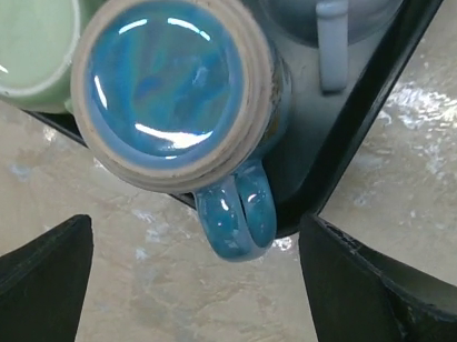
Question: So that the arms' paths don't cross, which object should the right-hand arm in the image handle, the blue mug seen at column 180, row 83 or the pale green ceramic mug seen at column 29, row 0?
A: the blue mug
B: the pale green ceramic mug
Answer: A: the blue mug

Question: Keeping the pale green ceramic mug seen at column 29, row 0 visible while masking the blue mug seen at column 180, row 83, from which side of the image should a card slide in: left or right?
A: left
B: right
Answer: B: right

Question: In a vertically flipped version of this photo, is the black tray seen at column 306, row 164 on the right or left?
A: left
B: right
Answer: B: right

